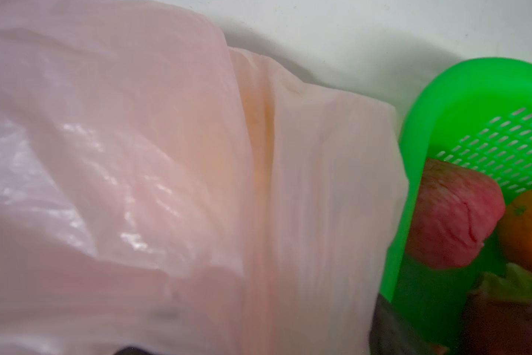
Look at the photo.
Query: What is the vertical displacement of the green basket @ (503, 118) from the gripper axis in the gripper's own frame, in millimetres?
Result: Jog 40 millimetres up.
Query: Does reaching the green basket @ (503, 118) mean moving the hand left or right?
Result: I'd say right.
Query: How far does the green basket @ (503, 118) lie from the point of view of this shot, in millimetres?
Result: Its depth is about 164 millimetres.
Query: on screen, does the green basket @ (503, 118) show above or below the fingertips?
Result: In the image, the green basket @ (503, 118) is above the fingertips.
